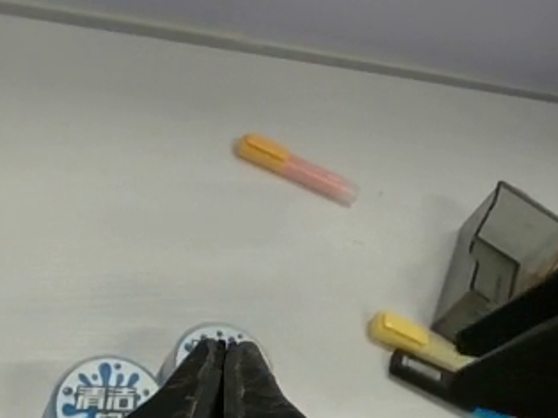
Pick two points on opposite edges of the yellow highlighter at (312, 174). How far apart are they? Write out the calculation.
Actual size ≈ 12.0 cm
Opposite edges: (237, 140), (357, 195)
Apparent size = √((357 − 237)² + (195 − 140)²) = 132 px
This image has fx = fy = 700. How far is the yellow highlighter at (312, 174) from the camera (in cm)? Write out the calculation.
Depth = focal length × actual size ÷ apparent size = 700 × 12.0 ÷ 132 = 63.6 cm
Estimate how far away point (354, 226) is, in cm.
62.4
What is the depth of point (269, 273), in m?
0.552
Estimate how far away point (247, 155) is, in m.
0.614
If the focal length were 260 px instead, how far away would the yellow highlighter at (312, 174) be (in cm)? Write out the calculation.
Depth = focal length × actual size ÷ apparent size = 260 × 12.0 ÷ 132 = 23.6 cm
